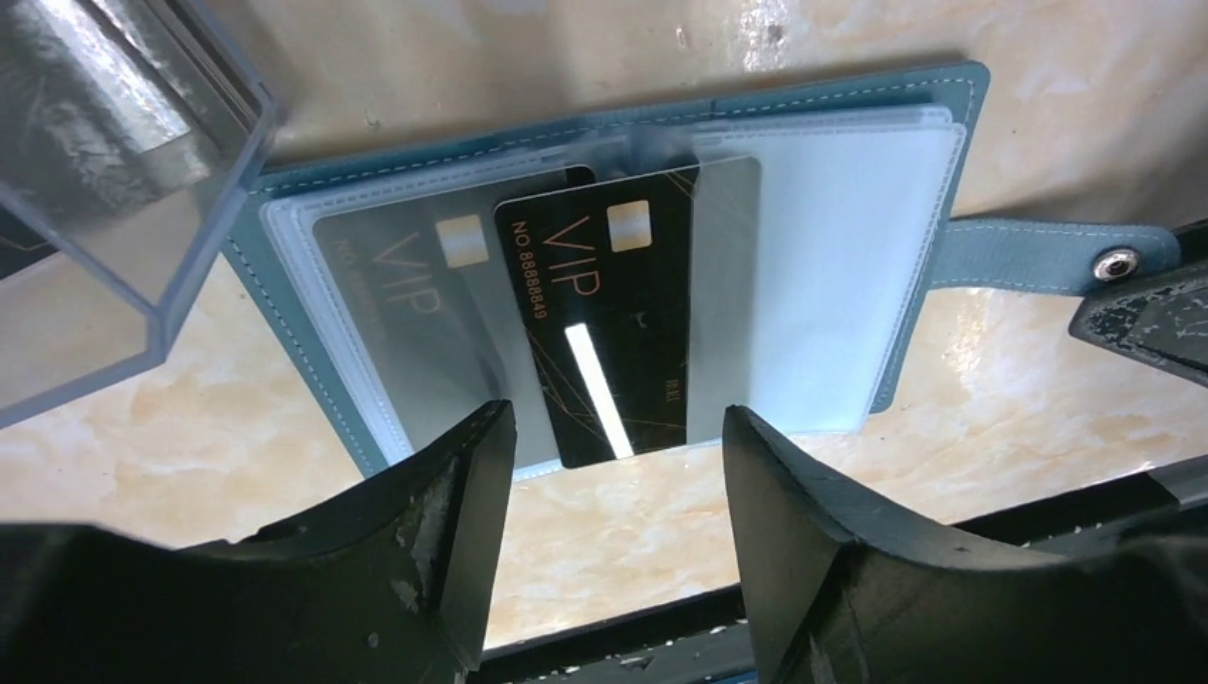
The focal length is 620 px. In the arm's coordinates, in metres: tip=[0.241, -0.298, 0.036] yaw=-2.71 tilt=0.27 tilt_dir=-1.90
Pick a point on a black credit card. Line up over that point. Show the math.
Black credit card: pixel (597, 238)
Where the gripper would land: (606, 393)
Gap right in the picture ≈ -0.001 m
Gap up in the picture ≈ 0.045 m
Picture right, in the arm's axes = (cos(yaw), sin(yaw)) = (cos(-2.71), sin(-2.71)) = (-0.908, -0.418)
Picture up, in the arm's axes = (-sin(yaw), cos(yaw)) = (0.418, -0.908)
Move = gap right × picture right + gap up × picture up = -0.001 × (-0.908, -0.418) + 0.045 × (0.418, -0.908) = (0.020, -0.040) m
Target = tip + move = (0.241, -0.298) + (0.020, -0.040) = (0.261, -0.338) m
Distance to move = √(0.020² + (-0.040)²) = 0.045 m
Lined up before moving (within 0.02 m)? 0.045 ≥ 0.02, so no
